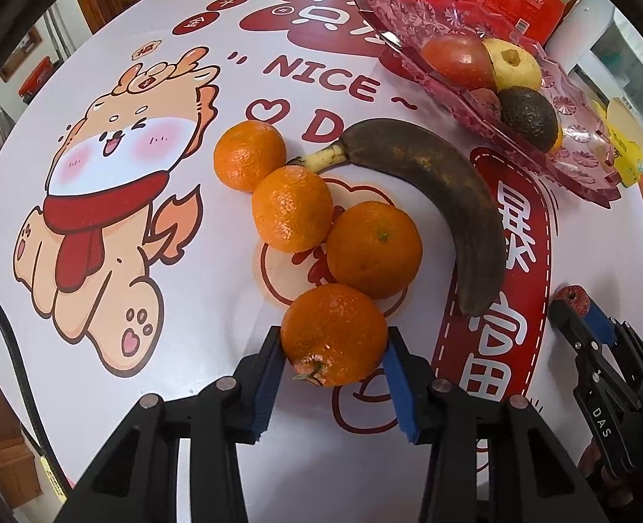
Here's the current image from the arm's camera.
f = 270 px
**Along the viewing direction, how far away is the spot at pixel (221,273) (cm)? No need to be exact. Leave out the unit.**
13

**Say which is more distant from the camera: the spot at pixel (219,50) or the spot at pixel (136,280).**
spot at pixel (219,50)

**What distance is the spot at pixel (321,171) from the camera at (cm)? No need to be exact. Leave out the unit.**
15

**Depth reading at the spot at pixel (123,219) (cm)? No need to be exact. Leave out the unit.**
14

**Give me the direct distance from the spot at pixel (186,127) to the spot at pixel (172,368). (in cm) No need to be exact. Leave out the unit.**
16

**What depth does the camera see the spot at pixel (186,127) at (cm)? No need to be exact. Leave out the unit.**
15

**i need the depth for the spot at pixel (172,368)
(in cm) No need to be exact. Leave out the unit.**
12

